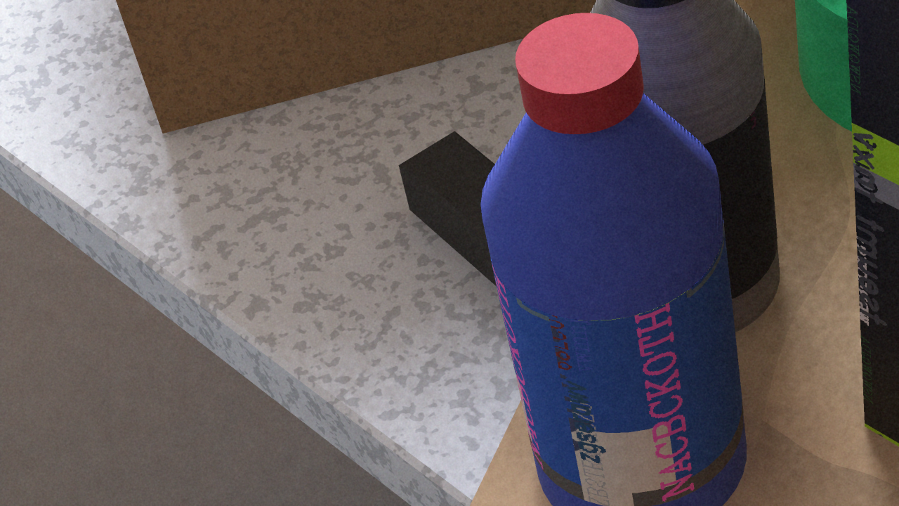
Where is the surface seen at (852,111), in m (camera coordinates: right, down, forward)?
(0.100, -0.035, 0.531)

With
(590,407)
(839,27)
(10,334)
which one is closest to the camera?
(590,407)

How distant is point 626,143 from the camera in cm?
52.1

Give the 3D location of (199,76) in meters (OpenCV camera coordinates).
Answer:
(-0.088, -0.062, 0.749)

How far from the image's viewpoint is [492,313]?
0.675 m

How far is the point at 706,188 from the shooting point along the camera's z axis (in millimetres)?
538

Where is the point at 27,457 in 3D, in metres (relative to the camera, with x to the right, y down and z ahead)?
(-0.258, 0.125, 1.303)

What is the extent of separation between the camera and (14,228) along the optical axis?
121.2 cm

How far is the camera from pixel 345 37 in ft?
2.462

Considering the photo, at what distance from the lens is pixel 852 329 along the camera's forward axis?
0.645 meters

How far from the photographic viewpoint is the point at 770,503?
60.5cm

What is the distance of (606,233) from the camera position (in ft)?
1.722

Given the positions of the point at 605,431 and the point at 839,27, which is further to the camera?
the point at 839,27

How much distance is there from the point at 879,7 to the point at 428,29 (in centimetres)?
27.9

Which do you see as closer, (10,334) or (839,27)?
(839,27)

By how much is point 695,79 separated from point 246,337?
18.5 cm

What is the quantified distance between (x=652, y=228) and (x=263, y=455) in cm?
96.1

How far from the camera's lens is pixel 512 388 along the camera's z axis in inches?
25.66

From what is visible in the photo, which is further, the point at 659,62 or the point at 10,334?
the point at 10,334

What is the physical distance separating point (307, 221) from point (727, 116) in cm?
18.0

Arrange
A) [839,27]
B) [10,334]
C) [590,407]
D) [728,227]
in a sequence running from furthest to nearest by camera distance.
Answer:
[10,334] > [839,27] > [728,227] > [590,407]

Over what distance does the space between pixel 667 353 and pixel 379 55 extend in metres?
0.243

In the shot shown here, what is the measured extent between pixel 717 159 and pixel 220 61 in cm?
21.7
